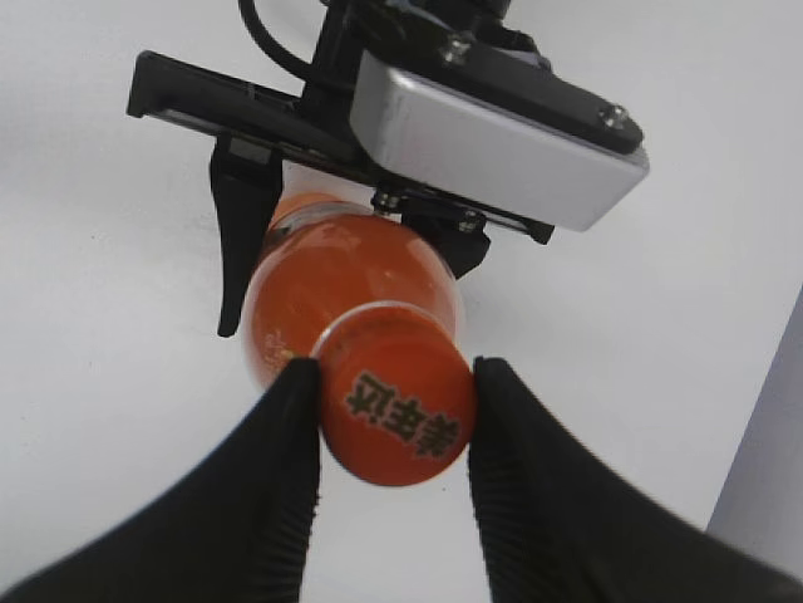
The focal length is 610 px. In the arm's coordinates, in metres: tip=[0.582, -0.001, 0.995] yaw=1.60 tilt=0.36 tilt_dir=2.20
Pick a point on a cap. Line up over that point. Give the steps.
Cap: at (397, 392)
Where the gripper would land: (398, 408)
Error right in the image ≈ -0.005 m
Error up in the image ≈ 0.010 m
Image right, in the arm's axes = (cos(yaw), sin(yaw)) = (cos(1.60), sin(1.60)) = (-0.029, 1.000)
Image up, in the arm's axes = (-sin(yaw), cos(yaw)) = (-1.000, -0.029)
Move = error right · image right + error up · image up = -0.005 · (-0.029, 1.000) + 0.010 · (-1.000, -0.029) = (-0.010, -0.005) m
Target = tip + move = (0.582, -0.001) + (-0.010, -0.005) = (0.572, -0.006) m
Distance to move = √((-0.010)² + (-0.005)²) = 0.011 m
Lined up already (within 0.02 m)? 0.011 < 0.02, so yes
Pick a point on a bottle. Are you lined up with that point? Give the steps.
Bottle: at (349, 292)
Where the gripper would land: (398, 408)
Error right in the image ≈ -0.002 m
Error up in the image ≈ 0.018 m
Image right, in the arm's axes = (cos(yaw), sin(yaw)) = (cos(1.60), sin(1.60)) = (-0.029, 1.000)
Image up, in the arm's axes = (-sin(yaw), cos(yaw)) = (-1.000, -0.029)
Move = error right · image right + error up · image up = -0.002 · (-0.029, 1.000) + 0.018 · (-1.000, -0.029) = (-0.018, -0.003) m
Target = tip + move = (0.582, -0.001) + (-0.018, -0.003) = (0.564, -0.004) m
Distance to move = √((-0.018)² + (-0.003)²) = 0.018 m
Lined up (within 0.02 m)? 0.018 < 0.02, so yes
